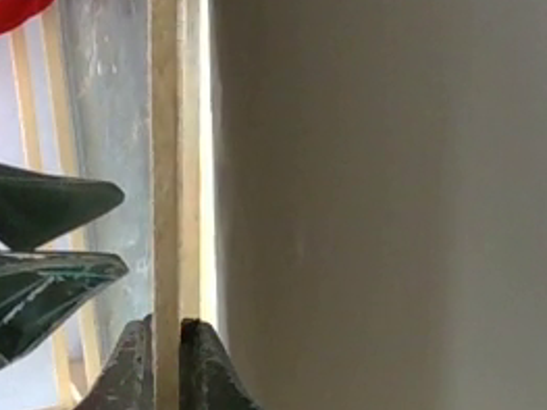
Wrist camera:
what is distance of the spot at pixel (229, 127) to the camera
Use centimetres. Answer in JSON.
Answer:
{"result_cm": 39.5}
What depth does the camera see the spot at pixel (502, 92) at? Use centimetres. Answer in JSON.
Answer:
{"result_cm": 21.9}
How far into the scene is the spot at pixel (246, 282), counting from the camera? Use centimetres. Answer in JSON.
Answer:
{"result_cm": 40.2}
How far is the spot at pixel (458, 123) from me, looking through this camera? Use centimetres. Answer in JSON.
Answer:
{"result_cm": 23.7}
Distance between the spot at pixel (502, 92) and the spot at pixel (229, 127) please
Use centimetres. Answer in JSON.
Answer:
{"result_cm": 19.1}
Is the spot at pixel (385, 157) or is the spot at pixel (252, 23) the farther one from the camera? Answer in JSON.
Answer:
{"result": "spot at pixel (252, 23)"}
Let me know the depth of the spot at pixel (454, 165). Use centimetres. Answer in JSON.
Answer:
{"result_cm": 24.1}
